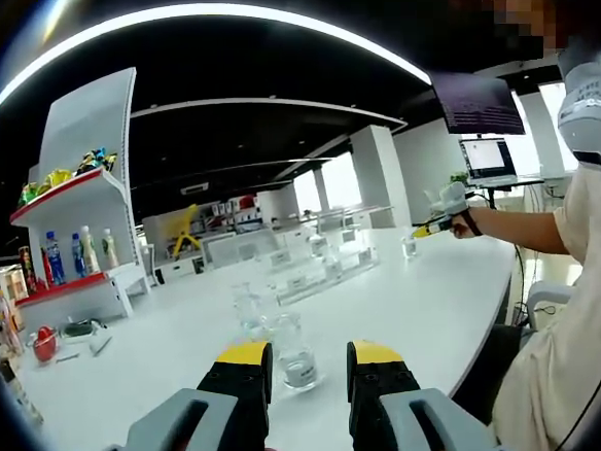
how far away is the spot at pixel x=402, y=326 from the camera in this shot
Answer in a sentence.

The spot at pixel x=402, y=326 lies at roughly 0.274 meters from the camera.

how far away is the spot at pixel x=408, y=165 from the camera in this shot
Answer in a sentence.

The spot at pixel x=408, y=165 lies at roughly 5.035 meters from the camera.

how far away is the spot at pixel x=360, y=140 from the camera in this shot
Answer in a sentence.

The spot at pixel x=360, y=140 lies at roughly 4.682 meters from the camera.

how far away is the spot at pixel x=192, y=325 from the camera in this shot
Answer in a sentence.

The spot at pixel x=192, y=325 lies at roughly 0.437 meters from the camera.

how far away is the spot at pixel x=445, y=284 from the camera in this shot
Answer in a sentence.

The spot at pixel x=445, y=284 lies at roughly 0.355 meters from the camera.

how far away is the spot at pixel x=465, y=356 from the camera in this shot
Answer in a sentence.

The spot at pixel x=465, y=356 lies at roughly 0.160 meters from the camera.

